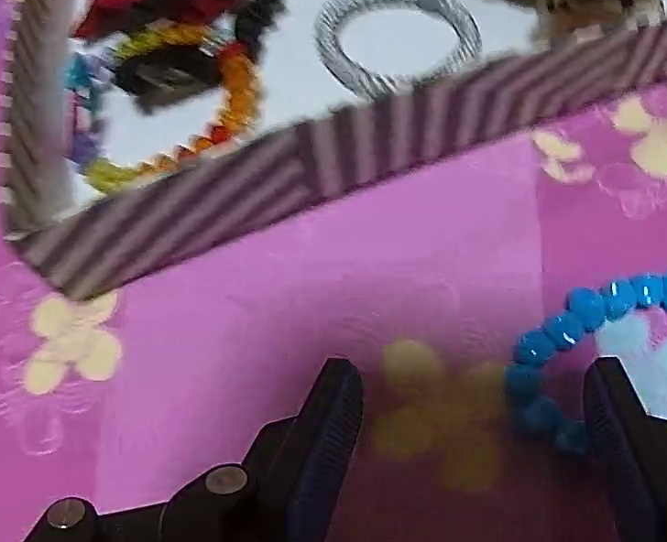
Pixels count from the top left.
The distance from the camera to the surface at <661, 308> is one hundred thirty-three millimetres.
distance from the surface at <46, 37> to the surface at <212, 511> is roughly one hundred ninety-three millimetres
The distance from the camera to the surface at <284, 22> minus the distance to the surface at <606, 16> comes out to fifty-six millimetres.
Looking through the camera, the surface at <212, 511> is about seventy-seven millimetres away.
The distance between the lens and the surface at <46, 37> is one hundred eighty-nine millimetres.
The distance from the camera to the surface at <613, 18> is one hundred forty-three millimetres.
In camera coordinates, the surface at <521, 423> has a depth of one hundred twenty-six millimetres.
